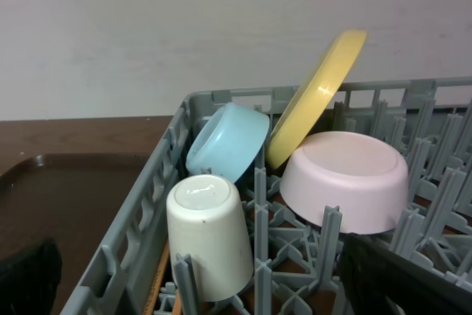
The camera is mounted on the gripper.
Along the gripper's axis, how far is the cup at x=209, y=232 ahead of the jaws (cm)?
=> In the pointing direction, the distance still to close between the jaws and the cup at x=209, y=232 is 8.9 cm.
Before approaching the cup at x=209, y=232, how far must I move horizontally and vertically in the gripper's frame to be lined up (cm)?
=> The alignment correction needed for the cup at x=209, y=232 in the end effector's frame is 1.0 cm to the right and 6.2 cm down.
